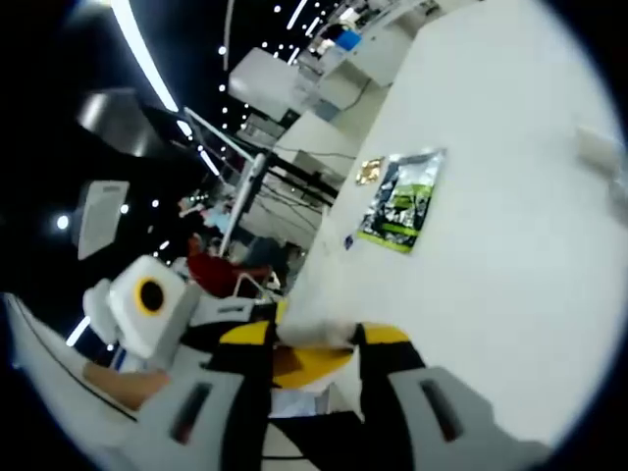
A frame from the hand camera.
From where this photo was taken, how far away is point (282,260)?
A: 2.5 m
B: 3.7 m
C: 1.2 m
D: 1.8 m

D: 1.8 m

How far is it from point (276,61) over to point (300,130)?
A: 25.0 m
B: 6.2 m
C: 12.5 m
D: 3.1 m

D: 3.1 m

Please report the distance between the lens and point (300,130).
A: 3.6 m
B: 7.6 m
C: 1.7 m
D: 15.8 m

C: 1.7 m

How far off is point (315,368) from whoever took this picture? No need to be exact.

0.1 m.

